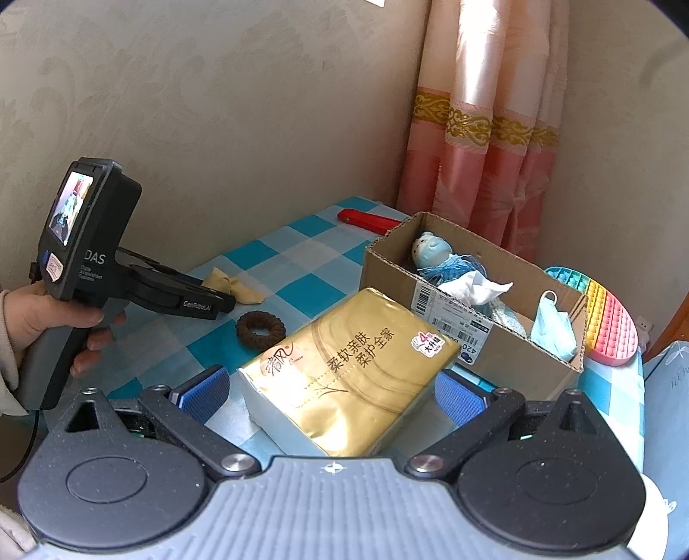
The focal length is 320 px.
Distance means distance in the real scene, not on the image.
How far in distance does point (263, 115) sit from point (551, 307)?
0.387 metres

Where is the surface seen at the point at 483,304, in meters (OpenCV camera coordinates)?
(0.144, 0.008, 0.289)

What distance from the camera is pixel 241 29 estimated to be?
24.0cm

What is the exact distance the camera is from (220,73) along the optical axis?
0.258 meters

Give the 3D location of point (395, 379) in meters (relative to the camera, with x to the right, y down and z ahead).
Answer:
(0.038, 0.053, 0.197)

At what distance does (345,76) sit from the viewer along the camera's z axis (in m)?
0.391

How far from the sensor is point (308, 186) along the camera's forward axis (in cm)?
46.3

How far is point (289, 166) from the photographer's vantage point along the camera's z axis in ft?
1.344

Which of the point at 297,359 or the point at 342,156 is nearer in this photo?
the point at 297,359

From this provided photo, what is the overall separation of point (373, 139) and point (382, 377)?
46.8 cm

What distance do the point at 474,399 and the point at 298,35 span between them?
16.31 inches

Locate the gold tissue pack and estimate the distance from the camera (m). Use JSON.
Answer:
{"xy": [349, 370], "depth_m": 0.199}

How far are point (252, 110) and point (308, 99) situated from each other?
0.092 meters

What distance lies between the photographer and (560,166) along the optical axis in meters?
0.776

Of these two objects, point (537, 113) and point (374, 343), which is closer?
point (374, 343)

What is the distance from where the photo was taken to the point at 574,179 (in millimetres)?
763

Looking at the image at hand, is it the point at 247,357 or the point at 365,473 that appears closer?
the point at 365,473

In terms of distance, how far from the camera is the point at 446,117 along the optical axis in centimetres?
51.1
